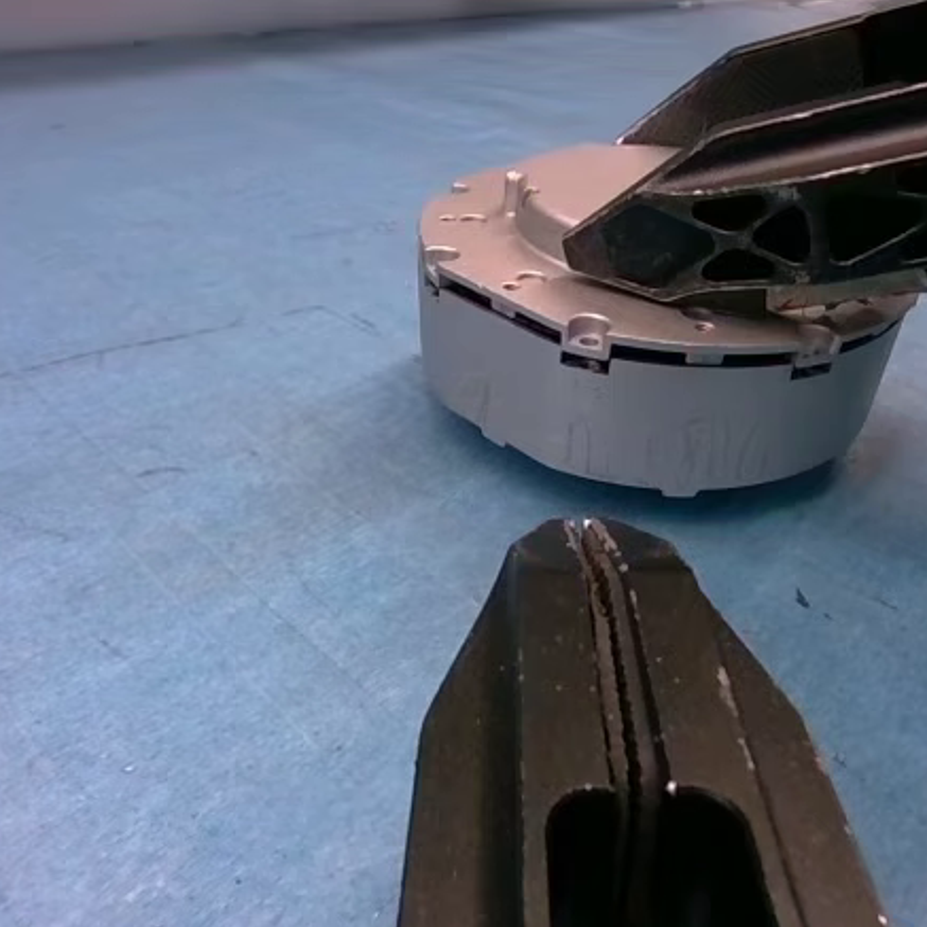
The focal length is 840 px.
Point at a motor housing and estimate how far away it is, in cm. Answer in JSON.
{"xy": [645, 401], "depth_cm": 13.9}
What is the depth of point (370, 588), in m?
0.14
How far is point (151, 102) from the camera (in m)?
0.42
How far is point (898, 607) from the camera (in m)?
0.14
